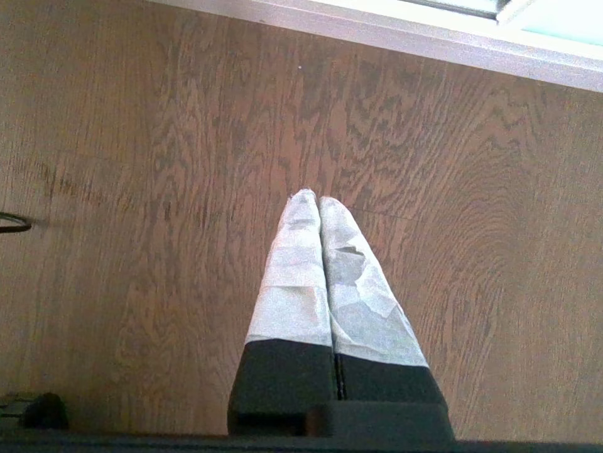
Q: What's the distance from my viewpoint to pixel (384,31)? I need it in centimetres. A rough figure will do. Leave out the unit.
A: 49
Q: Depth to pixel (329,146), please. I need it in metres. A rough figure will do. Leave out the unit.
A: 0.55
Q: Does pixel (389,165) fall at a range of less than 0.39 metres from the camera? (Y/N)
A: N
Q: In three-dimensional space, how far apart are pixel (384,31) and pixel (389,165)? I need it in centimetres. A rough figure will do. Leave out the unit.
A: 17
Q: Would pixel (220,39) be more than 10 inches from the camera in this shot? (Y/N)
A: Y
